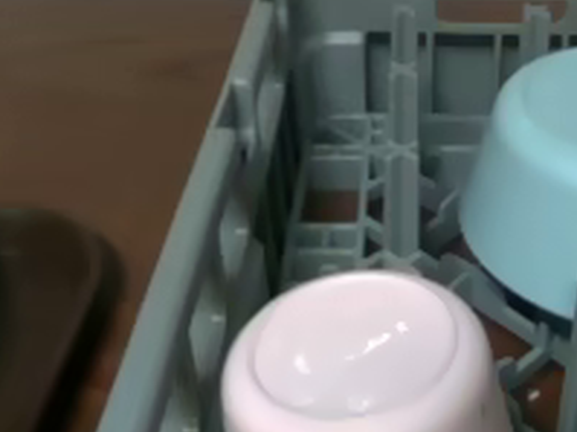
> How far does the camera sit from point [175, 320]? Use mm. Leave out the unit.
220
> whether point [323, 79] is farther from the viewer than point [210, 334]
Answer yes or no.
Yes.
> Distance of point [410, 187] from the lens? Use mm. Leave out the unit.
301
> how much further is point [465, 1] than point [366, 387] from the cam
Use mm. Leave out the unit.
302
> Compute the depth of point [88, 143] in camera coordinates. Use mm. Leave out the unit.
474
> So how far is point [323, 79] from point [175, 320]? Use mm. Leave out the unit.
223
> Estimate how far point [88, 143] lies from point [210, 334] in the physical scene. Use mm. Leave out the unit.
251
